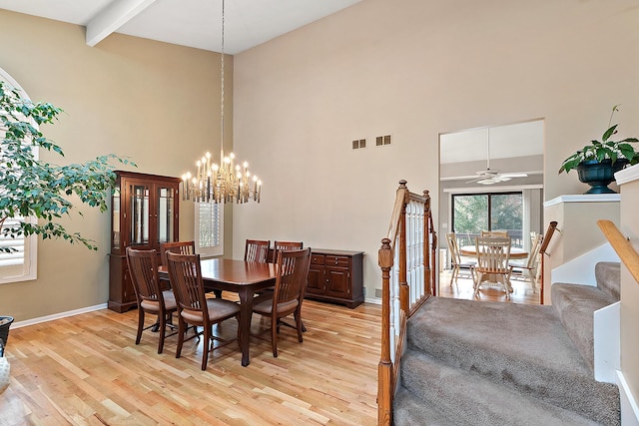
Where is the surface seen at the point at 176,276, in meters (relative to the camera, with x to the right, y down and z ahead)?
(-1.30, 0.58, 2.98)

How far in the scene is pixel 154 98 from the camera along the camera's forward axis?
535 centimetres

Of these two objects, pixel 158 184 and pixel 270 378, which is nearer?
pixel 270 378

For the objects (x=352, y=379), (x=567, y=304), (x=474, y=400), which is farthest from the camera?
(x=352, y=379)

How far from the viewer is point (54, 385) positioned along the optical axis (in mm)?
2621

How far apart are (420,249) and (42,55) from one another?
206 inches

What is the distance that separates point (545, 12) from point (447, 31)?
3.56 ft

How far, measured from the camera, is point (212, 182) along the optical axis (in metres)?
3.46

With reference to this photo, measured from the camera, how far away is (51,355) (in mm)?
3182

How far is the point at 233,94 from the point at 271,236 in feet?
9.91

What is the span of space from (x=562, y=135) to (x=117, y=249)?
5.88 m

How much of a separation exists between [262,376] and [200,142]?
4524mm

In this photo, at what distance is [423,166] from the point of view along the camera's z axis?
4559mm

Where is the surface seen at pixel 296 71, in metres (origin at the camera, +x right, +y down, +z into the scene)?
(-0.41, -2.50, 5.79)

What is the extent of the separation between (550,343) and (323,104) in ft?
15.1

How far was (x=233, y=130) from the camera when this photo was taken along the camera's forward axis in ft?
21.7

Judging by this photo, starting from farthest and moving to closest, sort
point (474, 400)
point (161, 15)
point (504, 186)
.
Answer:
point (504, 186) > point (161, 15) > point (474, 400)

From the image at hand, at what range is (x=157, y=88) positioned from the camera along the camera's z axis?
17.7 ft

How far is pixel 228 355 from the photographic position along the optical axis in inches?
125

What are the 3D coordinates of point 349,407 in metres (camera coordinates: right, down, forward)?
(0.22, 1.38, 2.32)

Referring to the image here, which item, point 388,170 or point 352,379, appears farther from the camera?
point 388,170

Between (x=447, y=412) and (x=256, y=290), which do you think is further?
(x=256, y=290)

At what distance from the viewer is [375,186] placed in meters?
4.96
